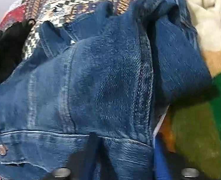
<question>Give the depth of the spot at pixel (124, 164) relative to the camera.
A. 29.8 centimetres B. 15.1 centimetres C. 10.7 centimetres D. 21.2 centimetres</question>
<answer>C</answer>
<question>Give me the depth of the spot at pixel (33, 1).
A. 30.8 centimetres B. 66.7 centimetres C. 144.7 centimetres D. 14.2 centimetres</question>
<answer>B</answer>
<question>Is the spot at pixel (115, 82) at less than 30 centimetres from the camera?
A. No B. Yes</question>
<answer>B</answer>
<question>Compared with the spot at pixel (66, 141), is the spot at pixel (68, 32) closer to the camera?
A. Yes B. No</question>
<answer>B</answer>
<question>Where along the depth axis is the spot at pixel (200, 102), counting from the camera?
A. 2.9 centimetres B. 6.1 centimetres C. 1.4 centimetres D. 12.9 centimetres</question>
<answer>D</answer>
